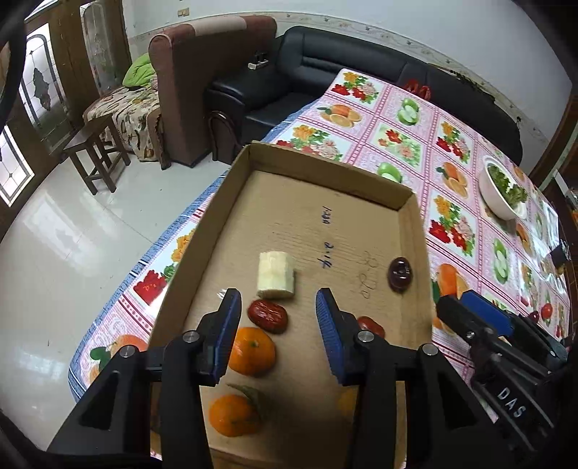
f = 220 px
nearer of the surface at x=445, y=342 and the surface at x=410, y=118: The surface at x=445, y=342
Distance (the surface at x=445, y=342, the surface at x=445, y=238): 141 millimetres
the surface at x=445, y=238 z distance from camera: 239 millimetres
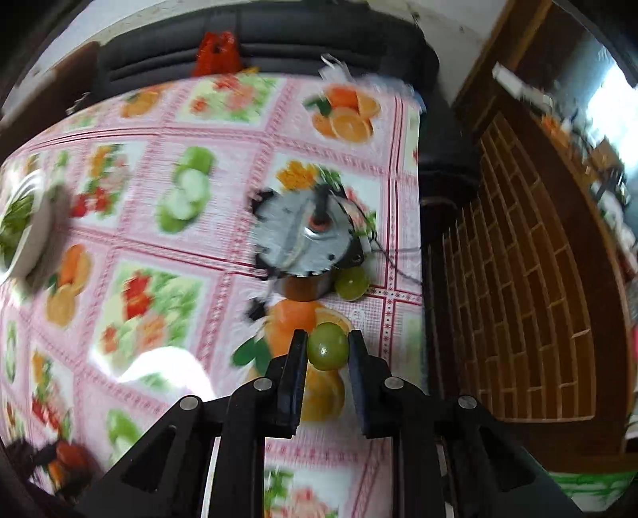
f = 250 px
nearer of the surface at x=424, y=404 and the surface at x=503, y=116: The surface at x=424, y=404
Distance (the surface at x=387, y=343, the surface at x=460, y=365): 769 millimetres
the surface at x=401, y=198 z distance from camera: 222 millimetres
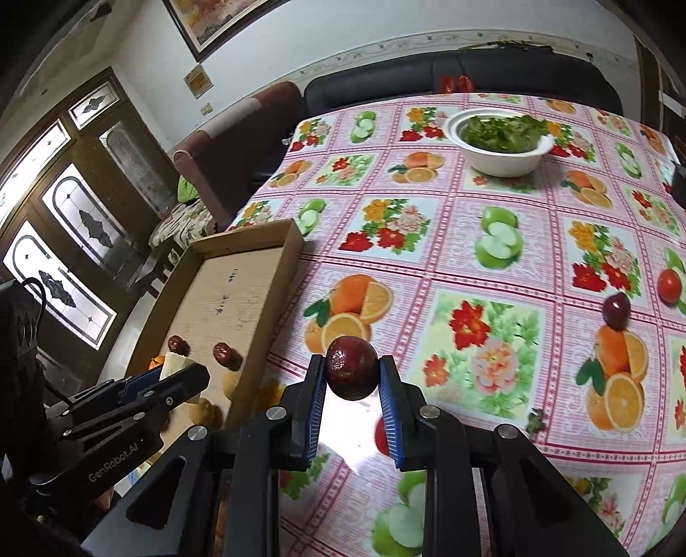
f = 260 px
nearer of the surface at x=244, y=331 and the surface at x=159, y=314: The surface at x=244, y=331
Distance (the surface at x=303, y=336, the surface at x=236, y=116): 1463 millimetres
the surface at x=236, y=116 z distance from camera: 1108 millimetres
